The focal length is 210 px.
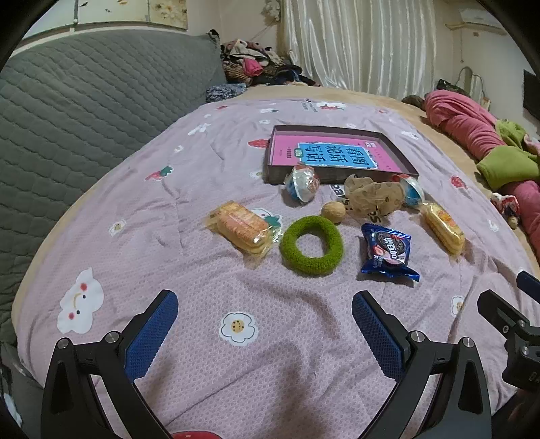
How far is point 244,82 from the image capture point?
1.438 m

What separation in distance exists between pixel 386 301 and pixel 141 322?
0.683 feet

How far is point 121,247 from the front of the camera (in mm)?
253

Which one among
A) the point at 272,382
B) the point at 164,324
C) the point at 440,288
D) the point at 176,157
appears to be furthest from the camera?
the point at 176,157

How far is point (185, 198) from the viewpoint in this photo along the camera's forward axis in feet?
1.101

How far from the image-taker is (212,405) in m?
0.127

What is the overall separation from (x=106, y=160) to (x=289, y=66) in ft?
7.010

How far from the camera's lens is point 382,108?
813mm

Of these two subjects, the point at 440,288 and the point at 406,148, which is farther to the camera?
the point at 406,148

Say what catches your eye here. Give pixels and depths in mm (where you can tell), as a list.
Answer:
- cracker pack [241, 227]: 249 mm
- yellow cake pack [443, 227]: 218 mm
- brown plush [375, 196]: 250 mm
- grey quilted headboard [84, 101]
- green fuzzy ring [311, 246]
- shallow dark box [395, 150]: 414 mm

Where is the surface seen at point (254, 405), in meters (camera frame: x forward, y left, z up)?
(0.128, 0.010, -0.143)

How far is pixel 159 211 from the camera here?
1.026 ft

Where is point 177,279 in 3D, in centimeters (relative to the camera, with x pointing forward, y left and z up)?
(21.8, 10.2, -5.5)

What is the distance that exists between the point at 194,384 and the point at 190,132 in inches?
25.40

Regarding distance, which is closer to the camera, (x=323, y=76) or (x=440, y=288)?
(x=440, y=288)

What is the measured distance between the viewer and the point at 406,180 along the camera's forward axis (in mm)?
271

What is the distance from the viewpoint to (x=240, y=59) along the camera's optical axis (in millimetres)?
1406

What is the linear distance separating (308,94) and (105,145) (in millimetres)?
1130
